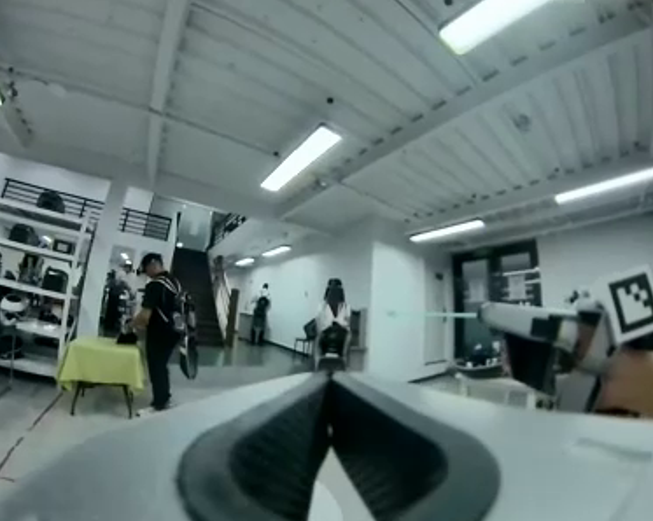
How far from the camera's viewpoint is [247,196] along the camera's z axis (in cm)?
405.3

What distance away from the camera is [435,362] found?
16.408 ft

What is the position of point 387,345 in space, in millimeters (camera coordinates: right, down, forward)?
(1009, 1403, 4215)

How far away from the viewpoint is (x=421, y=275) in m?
4.997

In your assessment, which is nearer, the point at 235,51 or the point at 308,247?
the point at 235,51

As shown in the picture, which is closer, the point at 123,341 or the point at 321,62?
the point at 321,62

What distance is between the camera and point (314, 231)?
4.758 meters

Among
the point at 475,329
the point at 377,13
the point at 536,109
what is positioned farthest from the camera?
the point at 475,329

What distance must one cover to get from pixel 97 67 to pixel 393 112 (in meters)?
2.670

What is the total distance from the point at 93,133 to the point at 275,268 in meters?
4.538

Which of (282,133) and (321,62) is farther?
(282,133)

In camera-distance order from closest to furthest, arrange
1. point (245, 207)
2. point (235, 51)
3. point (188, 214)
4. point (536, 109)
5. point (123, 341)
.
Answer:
point (235, 51)
point (536, 109)
point (123, 341)
point (245, 207)
point (188, 214)

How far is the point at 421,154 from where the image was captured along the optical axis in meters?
2.737

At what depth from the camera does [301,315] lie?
532.9 cm

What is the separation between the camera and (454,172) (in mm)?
3000

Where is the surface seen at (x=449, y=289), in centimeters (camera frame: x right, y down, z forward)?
(269.4, 65.1, 553.7)

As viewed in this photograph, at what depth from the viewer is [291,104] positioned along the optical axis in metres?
2.100

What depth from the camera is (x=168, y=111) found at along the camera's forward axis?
2.122m

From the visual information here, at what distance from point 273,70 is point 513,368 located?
7.459ft

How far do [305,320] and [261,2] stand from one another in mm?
4926

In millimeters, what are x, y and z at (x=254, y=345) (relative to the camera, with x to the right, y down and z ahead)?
(-1512, 1820, 5376)

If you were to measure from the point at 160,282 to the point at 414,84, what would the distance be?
9.503 ft

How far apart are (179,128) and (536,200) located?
451.0cm
